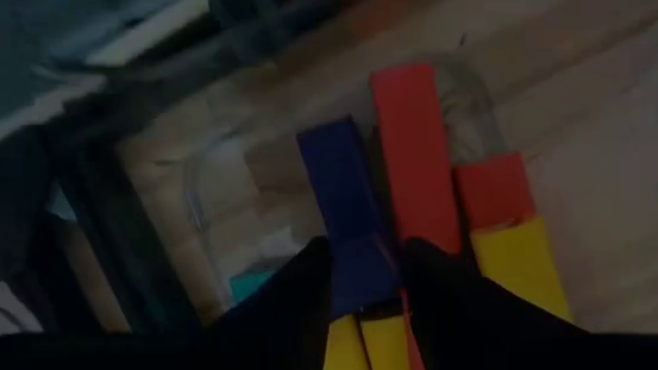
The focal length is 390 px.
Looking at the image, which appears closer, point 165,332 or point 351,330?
point 351,330

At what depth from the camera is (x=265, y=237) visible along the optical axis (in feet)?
0.599

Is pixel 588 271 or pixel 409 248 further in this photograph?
pixel 588 271

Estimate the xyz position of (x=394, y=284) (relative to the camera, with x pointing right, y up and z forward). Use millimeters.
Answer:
(24, -37, 141)

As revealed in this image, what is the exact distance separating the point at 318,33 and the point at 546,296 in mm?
138

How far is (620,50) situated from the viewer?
0.148 meters

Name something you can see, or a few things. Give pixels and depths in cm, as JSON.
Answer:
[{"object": "blue bar", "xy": [344, 199], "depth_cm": 15.4}]

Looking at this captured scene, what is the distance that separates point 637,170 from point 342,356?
0.140 metres

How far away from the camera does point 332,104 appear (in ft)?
0.561

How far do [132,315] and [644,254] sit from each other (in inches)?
8.80

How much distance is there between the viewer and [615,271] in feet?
0.509

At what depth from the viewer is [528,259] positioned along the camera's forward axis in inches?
5.21

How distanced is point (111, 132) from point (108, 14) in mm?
56

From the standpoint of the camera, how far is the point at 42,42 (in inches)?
7.63

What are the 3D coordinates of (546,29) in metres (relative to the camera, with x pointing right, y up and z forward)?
(0.087, 0.063, 0.152)

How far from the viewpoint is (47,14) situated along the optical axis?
0.631 feet

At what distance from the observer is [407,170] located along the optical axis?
0.486ft

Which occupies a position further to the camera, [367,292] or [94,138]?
[94,138]
